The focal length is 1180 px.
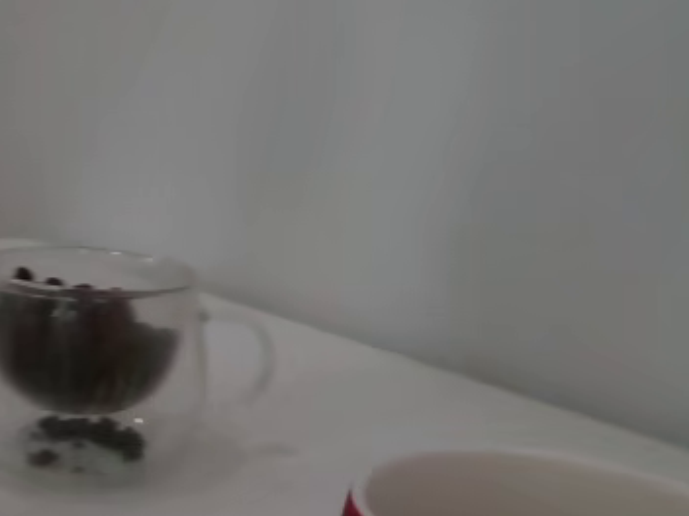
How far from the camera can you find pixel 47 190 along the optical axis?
34.50 inches

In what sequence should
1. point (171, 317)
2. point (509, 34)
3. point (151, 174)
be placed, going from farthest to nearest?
point (151, 174) → point (509, 34) → point (171, 317)

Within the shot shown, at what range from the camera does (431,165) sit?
0.655 meters

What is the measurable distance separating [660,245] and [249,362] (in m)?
0.217

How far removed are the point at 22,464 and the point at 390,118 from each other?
31.2 cm

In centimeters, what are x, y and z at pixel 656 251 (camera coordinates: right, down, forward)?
(14.8, -0.4, 57.9)

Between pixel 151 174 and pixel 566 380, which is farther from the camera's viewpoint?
pixel 151 174

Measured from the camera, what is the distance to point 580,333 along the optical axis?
61.0 centimetres

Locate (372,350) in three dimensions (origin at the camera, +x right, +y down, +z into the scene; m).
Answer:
(0.016, 0.053, 0.687)

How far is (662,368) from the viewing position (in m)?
0.584

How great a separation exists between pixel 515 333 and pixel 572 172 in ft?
0.301

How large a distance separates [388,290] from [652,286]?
0.523 feet

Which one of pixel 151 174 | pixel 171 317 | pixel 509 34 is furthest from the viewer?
pixel 151 174

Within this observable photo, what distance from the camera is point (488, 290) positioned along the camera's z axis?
0.642 m

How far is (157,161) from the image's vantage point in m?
0.797

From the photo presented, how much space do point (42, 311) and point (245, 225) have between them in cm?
33.0

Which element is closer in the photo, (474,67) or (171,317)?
(171,317)

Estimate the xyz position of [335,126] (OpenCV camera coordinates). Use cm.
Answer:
(-0.5, -7.8, 69.5)

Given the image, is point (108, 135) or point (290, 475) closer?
point (290, 475)

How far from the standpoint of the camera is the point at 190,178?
0.779m

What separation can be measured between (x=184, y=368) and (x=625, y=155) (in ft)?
0.821

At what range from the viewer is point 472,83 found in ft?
2.069

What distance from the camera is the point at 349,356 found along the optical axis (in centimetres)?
66.5
